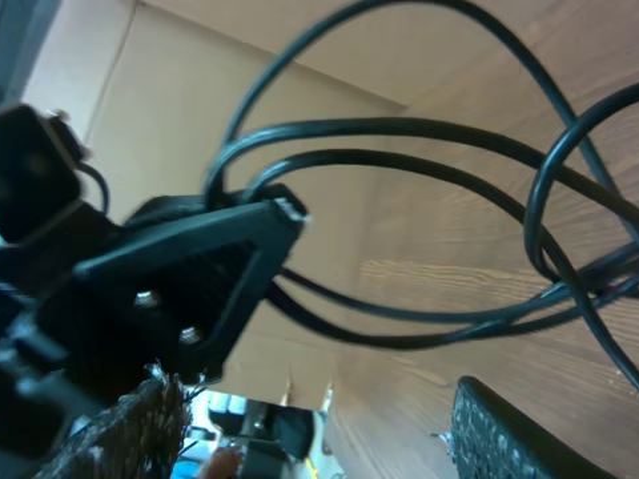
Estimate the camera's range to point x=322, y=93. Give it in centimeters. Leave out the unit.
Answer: 106.6
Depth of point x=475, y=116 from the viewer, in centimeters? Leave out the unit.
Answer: 71.6
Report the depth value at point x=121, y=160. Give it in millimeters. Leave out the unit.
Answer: 948
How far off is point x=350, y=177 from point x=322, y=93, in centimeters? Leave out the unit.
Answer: 21.8
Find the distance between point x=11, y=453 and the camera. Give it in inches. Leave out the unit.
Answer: 8.7
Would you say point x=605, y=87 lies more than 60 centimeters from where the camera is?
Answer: No
